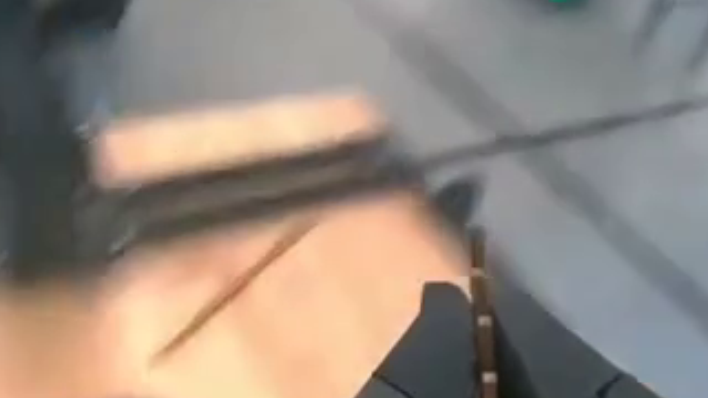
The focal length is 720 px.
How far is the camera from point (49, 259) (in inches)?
24.78

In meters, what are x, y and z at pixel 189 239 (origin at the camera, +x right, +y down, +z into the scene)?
(-0.156, 0.039, 0.692)

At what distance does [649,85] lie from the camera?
10.129 feet

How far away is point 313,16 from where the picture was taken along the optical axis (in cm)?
303.3

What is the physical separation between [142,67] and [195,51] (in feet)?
0.73

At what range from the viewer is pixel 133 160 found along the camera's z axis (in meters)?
0.76

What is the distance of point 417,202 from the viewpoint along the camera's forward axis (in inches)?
30.69

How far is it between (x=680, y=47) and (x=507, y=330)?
3.80 meters

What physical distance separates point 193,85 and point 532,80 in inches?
53.89

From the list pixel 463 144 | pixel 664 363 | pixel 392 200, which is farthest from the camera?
pixel 463 144

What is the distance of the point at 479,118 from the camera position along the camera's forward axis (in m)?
2.62

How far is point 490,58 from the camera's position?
3022 millimetres

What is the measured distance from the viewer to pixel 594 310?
1.95 m

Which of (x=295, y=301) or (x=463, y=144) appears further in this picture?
(x=463, y=144)

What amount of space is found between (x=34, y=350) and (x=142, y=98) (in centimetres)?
186.0

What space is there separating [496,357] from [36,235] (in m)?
0.61

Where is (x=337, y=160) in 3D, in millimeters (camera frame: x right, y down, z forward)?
(-17, -43, 806)

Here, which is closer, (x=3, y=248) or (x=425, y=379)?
(x=425, y=379)

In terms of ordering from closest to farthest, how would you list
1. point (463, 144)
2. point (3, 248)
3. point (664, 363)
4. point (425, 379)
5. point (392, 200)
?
point (425, 379)
point (3, 248)
point (392, 200)
point (664, 363)
point (463, 144)

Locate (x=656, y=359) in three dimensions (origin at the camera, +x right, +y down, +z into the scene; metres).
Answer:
(0.796, 0.422, 1.838)

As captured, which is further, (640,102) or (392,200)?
(640,102)

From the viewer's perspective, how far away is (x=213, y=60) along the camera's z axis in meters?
2.60

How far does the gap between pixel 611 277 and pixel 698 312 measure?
0.26 metres
